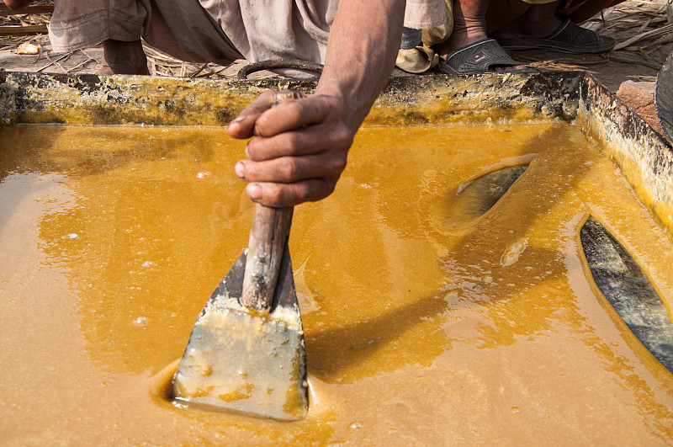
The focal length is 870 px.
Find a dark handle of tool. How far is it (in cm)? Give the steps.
Location: (266, 242)
Endpoints: (257, 309), (288, 90)
Apparent size = √((288 - 257)² + (309 - 90)²) = 221 px
True size ≈ 19.7 cm
Depth = focal length × true size / apparent size = 870 × 19.7 / 221 = 77.6 cm
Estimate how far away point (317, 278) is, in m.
0.908
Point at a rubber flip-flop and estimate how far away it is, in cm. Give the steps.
Location: (564, 40)
Endpoints: (498, 42), (616, 40)
Apparent size = √((616 - 498)² + (42 - 40)²) = 118 px
True size ≈ 22.2 cm
Depth = focal length × true size / apparent size = 870 × 22.2 / 118 = 163.7 cm
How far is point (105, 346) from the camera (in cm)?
83.0
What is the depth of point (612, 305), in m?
0.889
